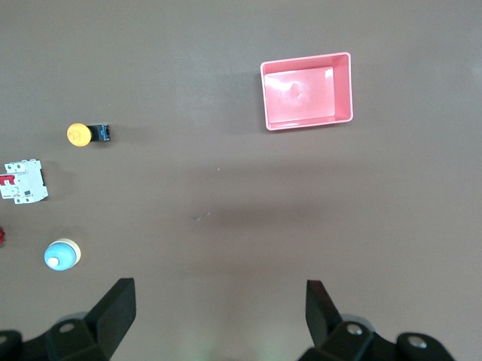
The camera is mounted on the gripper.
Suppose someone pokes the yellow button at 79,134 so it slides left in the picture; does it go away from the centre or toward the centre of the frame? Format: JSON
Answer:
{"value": "away from the centre"}
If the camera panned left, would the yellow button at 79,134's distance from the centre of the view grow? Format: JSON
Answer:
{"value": "no"}
